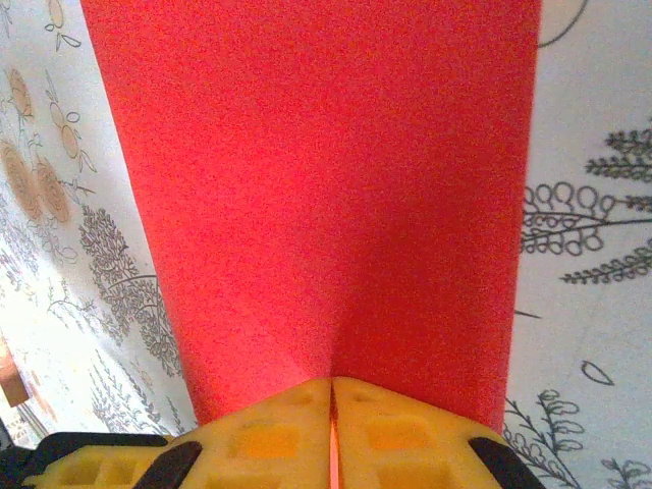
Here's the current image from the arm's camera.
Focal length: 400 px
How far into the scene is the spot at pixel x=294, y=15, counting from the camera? About 6.5 cm
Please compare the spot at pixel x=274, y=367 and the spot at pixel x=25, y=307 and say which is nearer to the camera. The spot at pixel x=274, y=367
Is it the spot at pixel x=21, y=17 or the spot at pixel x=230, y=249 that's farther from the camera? The spot at pixel x=21, y=17
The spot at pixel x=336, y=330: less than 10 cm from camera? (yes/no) Yes
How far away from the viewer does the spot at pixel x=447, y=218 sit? About 6.2 cm
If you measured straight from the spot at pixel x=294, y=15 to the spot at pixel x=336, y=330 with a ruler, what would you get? About 6.0 cm
